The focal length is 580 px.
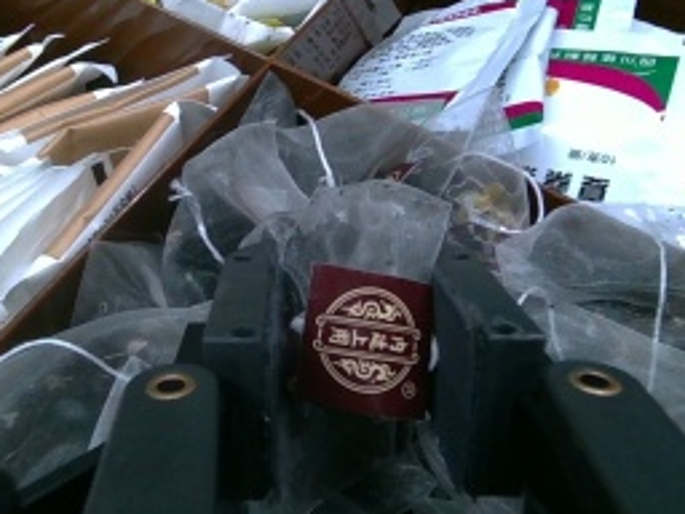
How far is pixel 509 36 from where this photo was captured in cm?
17.3

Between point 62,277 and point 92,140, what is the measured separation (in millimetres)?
35

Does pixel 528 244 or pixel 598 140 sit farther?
pixel 598 140

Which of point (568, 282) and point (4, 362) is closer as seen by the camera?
point (4, 362)

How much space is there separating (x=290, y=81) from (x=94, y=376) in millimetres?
88

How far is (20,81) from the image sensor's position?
0.498ft

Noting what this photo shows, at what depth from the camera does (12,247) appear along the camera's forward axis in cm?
11.0

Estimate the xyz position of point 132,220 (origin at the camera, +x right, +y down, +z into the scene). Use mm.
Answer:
(-44, -8, 119)

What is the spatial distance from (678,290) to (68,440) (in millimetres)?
121

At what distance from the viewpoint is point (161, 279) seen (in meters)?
0.122

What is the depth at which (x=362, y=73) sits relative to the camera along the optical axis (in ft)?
0.625

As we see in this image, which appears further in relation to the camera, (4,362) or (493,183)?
(493,183)

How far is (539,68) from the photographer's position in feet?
0.547

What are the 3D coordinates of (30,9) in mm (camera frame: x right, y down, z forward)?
(-96, -76, 169)

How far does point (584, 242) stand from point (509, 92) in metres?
0.052

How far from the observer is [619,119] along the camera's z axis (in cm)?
16.6

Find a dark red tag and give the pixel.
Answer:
(367, 338)

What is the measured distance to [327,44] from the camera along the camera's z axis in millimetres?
180
